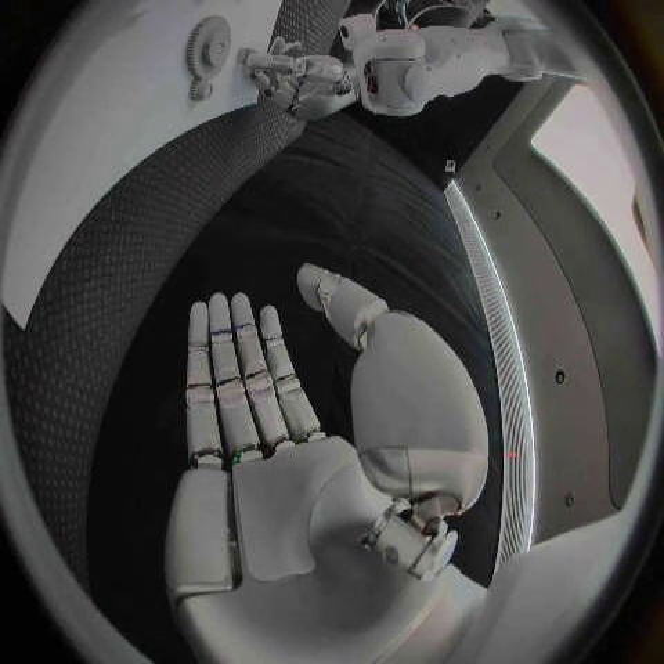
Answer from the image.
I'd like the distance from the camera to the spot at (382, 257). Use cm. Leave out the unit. 104.1
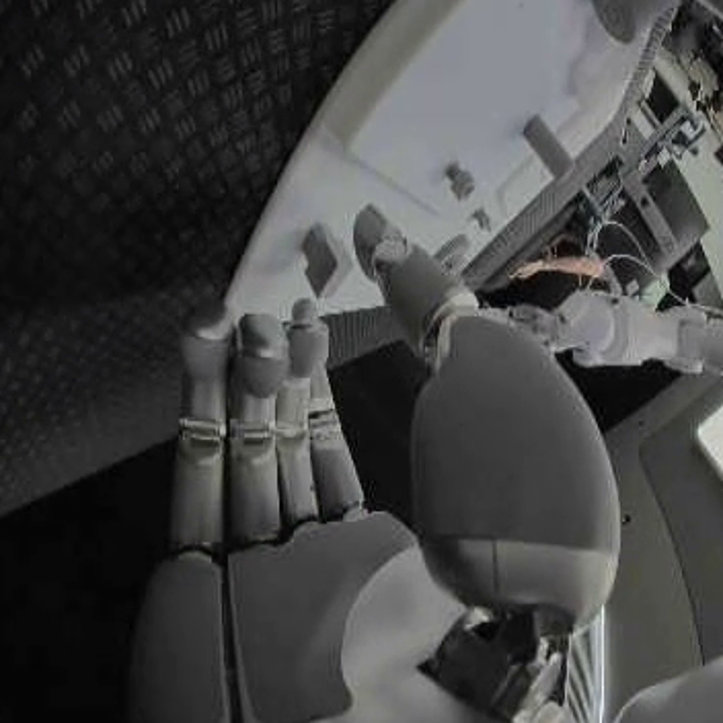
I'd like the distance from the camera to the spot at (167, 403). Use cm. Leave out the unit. 17.6
